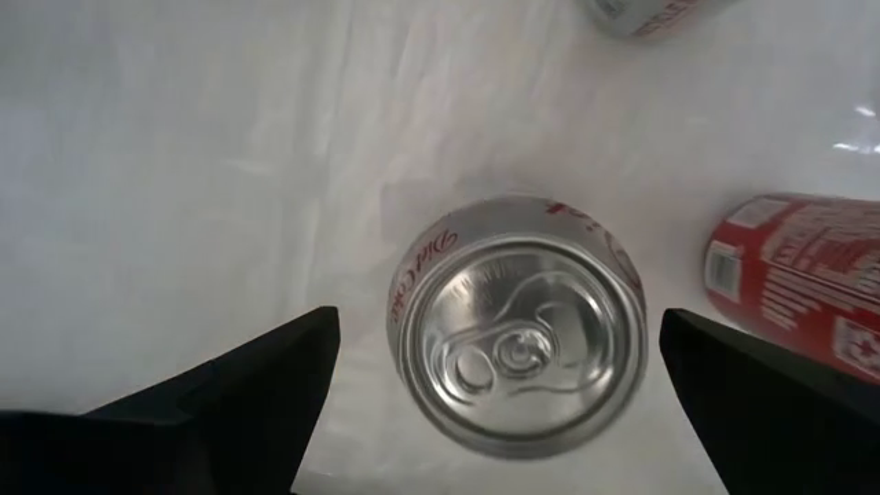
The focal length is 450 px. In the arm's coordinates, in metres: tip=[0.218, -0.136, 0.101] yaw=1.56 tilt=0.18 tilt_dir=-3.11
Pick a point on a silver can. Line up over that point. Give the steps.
Silver can: pixel (519, 327)
Where the gripper would land: (485, 329)
Error right in the picture ~ 0.007 m
Error up in the picture ~ 0.004 m
Picture right, in the arm's axes = (cos(yaw), sin(yaw)) = (cos(1.56), sin(1.56)) = (0.011, 1.000)
Picture up, in the arm's axes = (-sin(yaw), cos(yaw)) = (-1.000, 0.011)
Move = error right * picture right + error up * picture up = 0.007 * (0.011, 1.000) + 0.004 * (-1.000, 0.011) = (-0.004, 0.007) m
New position = tip + move = (0.218, -0.136) + (-0.004, 0.007) = (0.214, -0.129) m
Distance to move = sqrt((-0.004)**2 + 0.007**2) = 0.008 m
Lined up before moving (within 0.02 m)? 0.008 < 0.02, so yes
